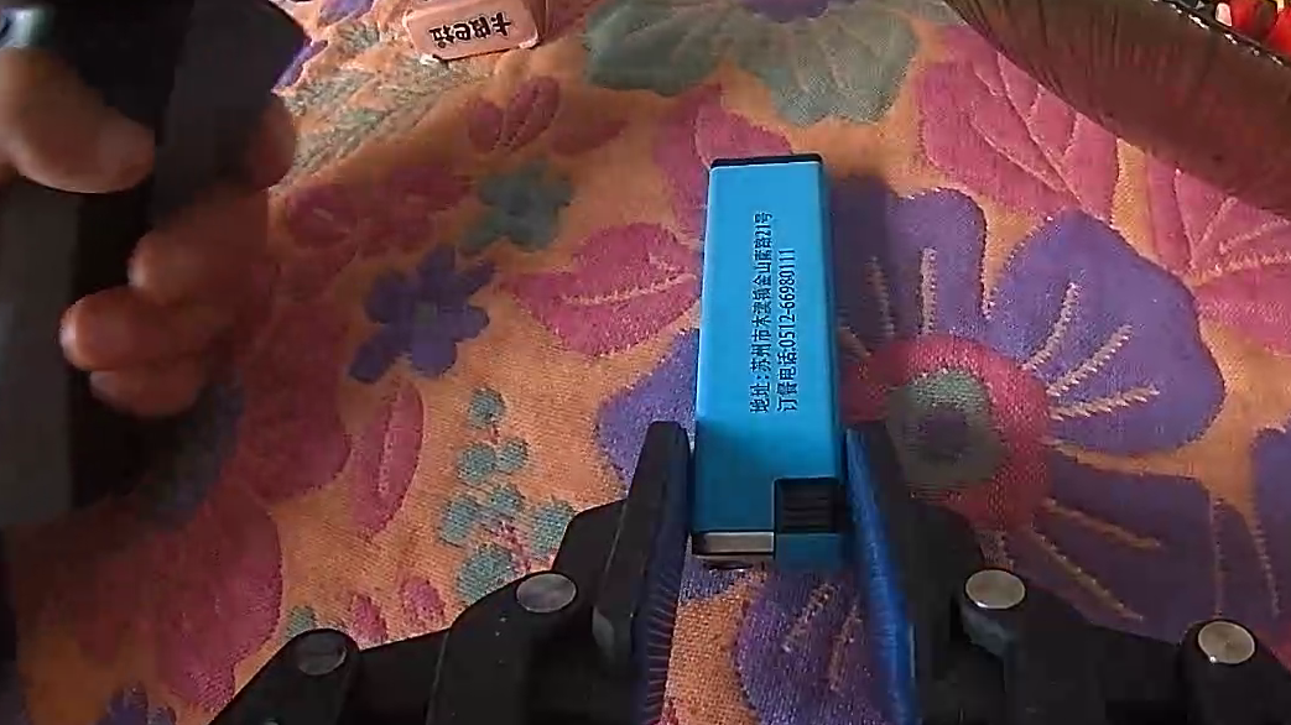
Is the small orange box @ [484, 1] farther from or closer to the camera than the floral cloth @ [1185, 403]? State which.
farther
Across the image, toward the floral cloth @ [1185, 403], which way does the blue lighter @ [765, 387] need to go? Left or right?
right
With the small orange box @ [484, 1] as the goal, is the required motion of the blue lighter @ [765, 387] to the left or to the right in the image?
left
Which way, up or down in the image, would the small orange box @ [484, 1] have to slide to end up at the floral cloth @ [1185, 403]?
down
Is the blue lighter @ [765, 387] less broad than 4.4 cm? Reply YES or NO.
YES
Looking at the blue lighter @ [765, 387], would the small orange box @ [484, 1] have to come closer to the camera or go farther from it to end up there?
closer
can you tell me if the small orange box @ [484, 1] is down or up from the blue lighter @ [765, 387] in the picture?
up
